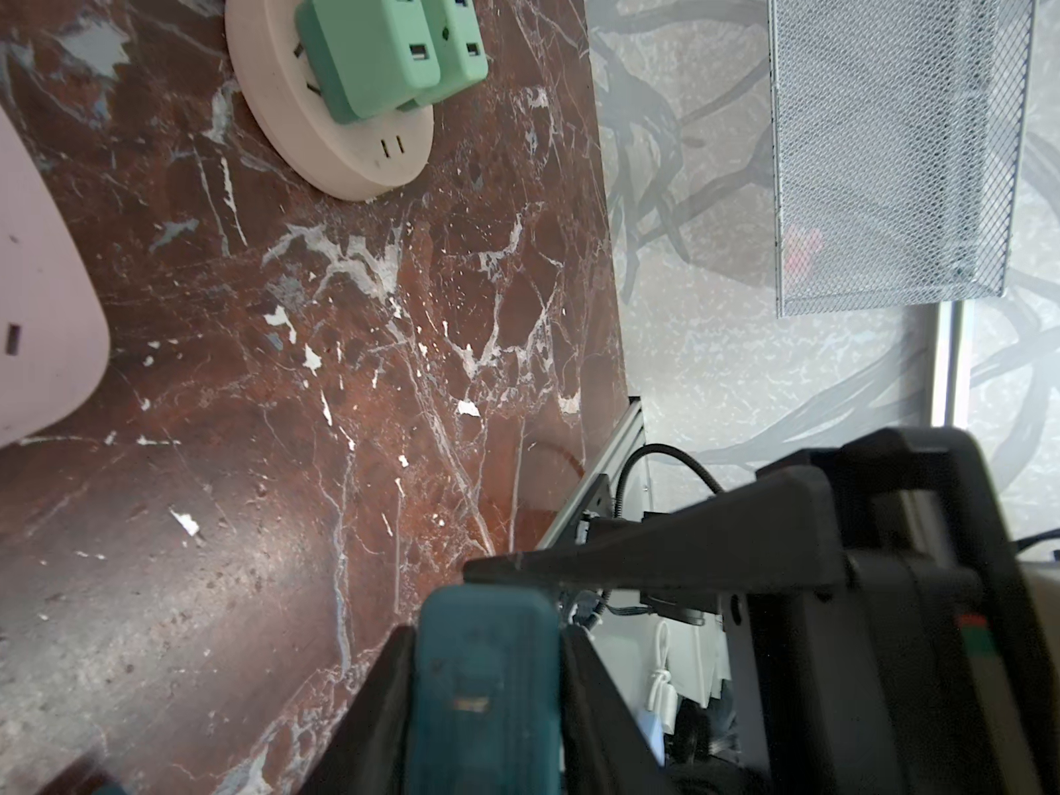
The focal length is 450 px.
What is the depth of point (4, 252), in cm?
11.1
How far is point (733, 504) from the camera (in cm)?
8.7
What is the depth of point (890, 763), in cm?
7.2
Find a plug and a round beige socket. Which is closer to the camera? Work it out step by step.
Plug: at (377, 37), depth ≈ 16.9 cm
Round beige socket: at (364, 158), depth ≈ 21.1 cm
Comparison: 16.9 < 21.1
Answer: plug
